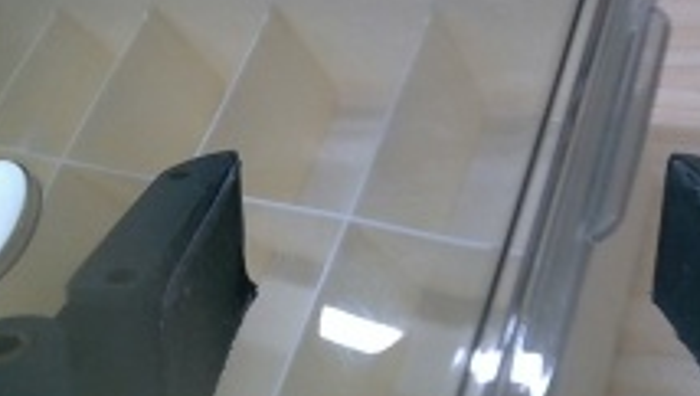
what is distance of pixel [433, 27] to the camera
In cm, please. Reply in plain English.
Seen from the camera, pixel [433, 27] lies at a depth of 18.4 centimeters.
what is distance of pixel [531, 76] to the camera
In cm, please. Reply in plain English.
Seen from the camera, pixel [531, 76] lies at a depth of 19.2 centimeters.
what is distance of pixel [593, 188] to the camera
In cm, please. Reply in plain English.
Seen from the camera, pixel [593, 188] lies at a depth of 11.2 centimeters.
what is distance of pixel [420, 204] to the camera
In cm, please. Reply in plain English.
Seen from the camera, pixel [420, 204] lies at a depth of 19.2 centimeters.
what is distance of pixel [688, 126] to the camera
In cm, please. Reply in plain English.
Seen from the camera, pixel [688, 126] lies at a depth of 19.0 centimeters.
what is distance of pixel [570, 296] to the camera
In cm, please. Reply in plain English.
Seen from the camera, pixel [570, 296] lies at a depth of 10.8 centimeters.
